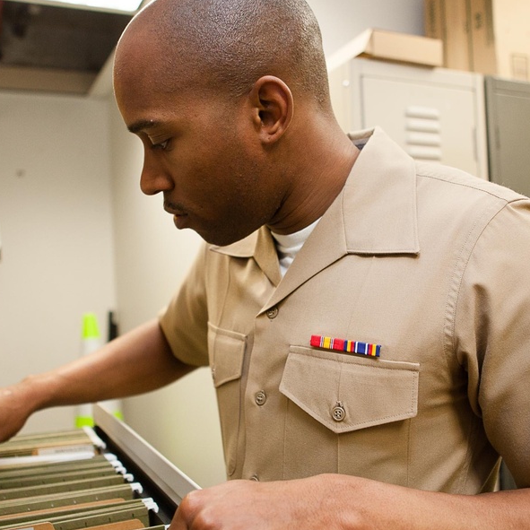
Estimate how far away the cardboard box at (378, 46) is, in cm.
158.9
